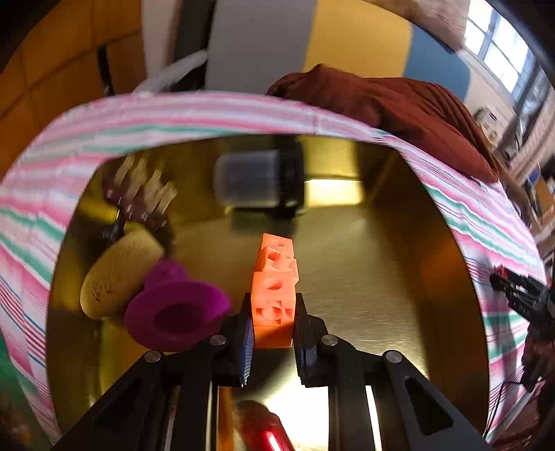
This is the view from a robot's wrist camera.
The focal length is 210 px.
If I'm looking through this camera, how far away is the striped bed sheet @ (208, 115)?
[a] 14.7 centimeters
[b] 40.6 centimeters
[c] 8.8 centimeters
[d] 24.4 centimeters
d
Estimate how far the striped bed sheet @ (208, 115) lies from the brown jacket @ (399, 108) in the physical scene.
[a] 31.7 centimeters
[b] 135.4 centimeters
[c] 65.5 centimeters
a
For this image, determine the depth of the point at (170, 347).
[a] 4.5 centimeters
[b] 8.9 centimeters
b
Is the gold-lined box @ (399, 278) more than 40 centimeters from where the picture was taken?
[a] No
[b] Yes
a
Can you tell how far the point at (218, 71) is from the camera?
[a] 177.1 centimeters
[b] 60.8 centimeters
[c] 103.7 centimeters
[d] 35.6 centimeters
b
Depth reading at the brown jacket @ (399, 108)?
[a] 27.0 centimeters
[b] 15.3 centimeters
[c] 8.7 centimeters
a
